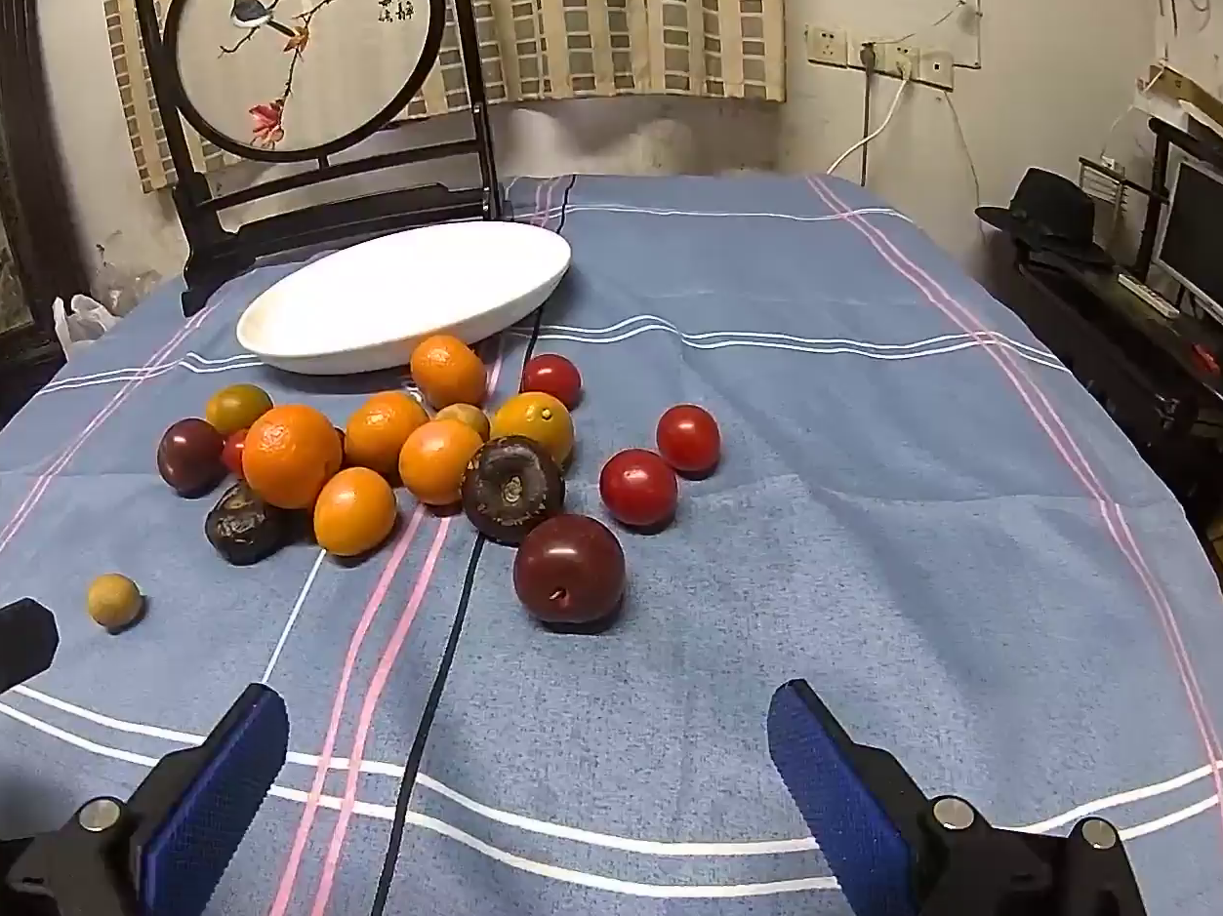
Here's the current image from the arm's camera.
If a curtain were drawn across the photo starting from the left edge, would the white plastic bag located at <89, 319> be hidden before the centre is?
yes
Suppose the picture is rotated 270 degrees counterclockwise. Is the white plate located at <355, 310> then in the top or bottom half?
top
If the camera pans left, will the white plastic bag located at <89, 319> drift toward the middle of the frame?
yes
